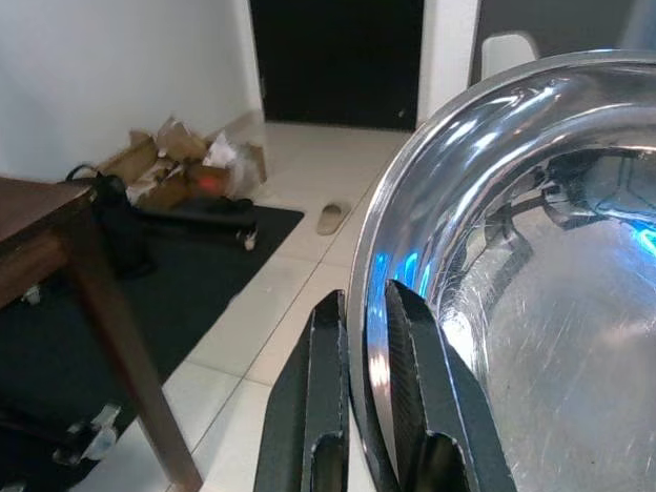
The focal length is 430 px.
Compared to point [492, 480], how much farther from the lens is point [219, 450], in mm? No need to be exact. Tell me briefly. Just about 837 mm.
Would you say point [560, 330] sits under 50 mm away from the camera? No.
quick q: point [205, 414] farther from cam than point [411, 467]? Yes.
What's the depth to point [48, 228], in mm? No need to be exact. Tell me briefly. 478 mm.
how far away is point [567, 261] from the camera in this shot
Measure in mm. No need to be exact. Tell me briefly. Its depth is about 132 mm.
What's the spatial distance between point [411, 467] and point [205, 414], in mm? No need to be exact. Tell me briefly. Roughly 1013 mm.
